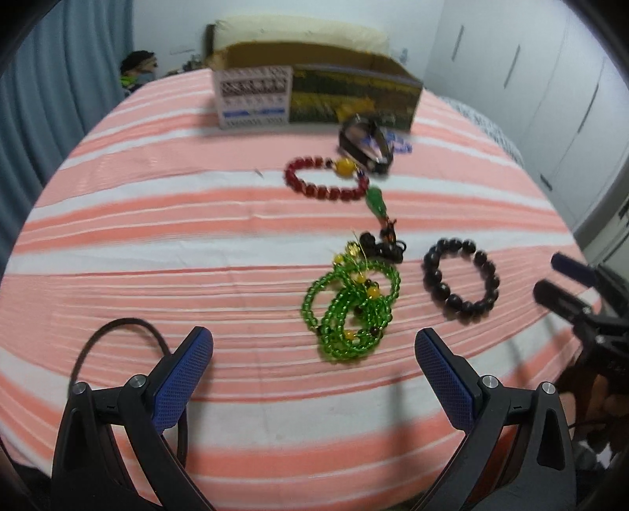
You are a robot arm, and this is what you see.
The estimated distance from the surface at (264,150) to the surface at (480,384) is 9.3 inches.
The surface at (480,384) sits 2.4 inches from the camera.
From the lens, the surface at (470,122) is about 16.0 inches away.
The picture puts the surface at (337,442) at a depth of 3.6 inches.
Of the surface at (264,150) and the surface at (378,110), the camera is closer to the surface at (264,150).
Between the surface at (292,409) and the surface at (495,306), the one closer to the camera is the surface at (292,409).
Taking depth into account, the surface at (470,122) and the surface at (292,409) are 24.5 inches apart.
